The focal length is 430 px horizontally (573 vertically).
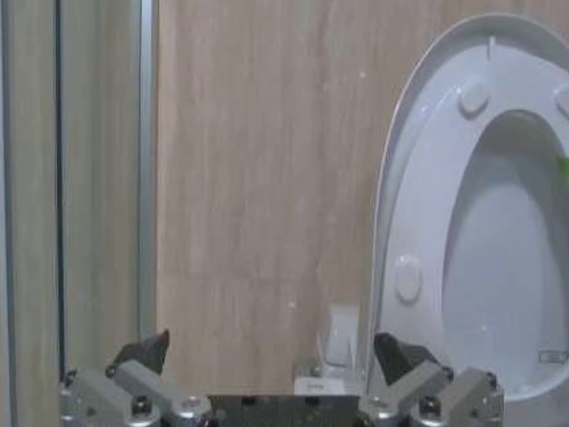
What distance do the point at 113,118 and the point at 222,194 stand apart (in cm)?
26.3

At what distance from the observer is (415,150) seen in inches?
26.14

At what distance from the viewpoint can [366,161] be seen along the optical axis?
3.185ft

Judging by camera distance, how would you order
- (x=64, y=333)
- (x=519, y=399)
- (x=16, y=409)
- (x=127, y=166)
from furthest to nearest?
1. (x=127, y=166)
2. (x=519, y=399)
3. (x=64, y=333)
4. (x=16, y=409)

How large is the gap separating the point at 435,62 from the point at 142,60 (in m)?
0.580

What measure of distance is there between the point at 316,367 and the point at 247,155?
373 millimetres

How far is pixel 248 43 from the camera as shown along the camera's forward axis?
92.9 cm

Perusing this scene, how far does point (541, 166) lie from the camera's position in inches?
26.36

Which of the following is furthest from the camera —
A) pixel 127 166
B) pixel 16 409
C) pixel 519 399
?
pixel 127 166

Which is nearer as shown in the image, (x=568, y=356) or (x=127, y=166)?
(x=568, y=356)

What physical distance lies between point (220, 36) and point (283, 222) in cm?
33.6

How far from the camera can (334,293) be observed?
0.992 m

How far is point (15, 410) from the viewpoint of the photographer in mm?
507

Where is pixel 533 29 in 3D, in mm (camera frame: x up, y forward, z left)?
(216, 694, -388)

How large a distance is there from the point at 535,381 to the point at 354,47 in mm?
582

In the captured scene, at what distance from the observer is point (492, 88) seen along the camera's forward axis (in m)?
0.686

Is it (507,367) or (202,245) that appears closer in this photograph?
(507,367)

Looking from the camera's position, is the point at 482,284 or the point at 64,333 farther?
the point at 482,284

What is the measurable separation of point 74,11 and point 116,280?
0.392 meters

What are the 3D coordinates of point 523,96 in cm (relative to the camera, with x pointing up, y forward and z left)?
(13.6, 68.1, -36.4)

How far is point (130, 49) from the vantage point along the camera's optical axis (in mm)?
870

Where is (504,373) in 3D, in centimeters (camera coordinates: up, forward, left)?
(-19.0, 70.4, -34.7)

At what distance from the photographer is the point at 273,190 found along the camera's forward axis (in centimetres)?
96.6
